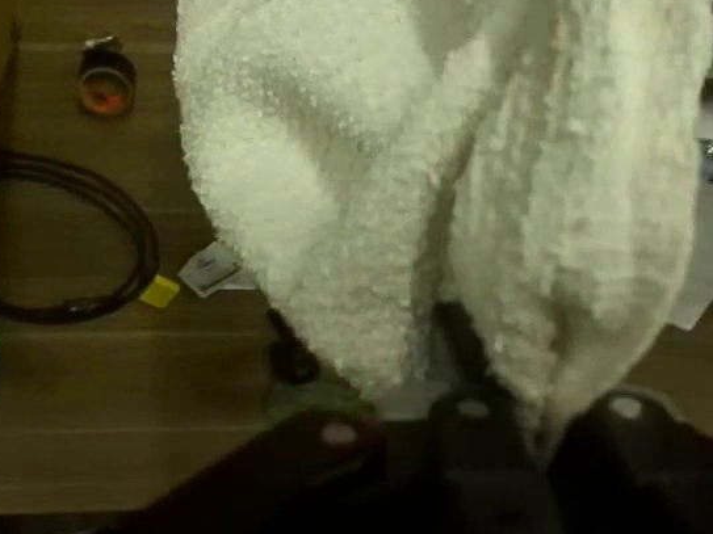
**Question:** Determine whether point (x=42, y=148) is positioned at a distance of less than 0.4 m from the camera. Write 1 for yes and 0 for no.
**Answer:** 0

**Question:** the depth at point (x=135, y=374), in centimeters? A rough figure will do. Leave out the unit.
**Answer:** 104

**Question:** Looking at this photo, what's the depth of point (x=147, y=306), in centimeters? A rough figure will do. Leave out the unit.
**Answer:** 97

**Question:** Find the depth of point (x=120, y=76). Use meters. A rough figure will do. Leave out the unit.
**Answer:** 0.77

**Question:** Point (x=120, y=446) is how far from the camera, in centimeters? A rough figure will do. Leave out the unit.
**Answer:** 113

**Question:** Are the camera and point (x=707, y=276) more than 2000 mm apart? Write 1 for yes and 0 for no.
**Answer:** 0

